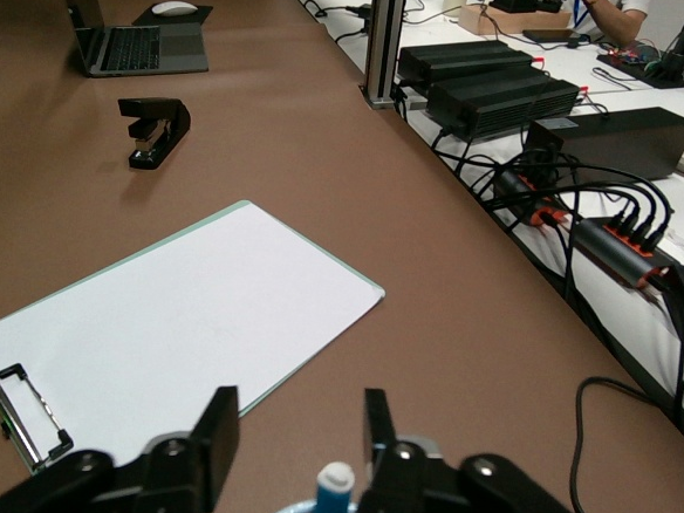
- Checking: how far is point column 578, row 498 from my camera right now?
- 31.3 cm
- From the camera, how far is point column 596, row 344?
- 41.9 cm
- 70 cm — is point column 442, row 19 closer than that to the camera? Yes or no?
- no
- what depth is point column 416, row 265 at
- 48.6 cm
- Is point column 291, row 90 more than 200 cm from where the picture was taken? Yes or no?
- no
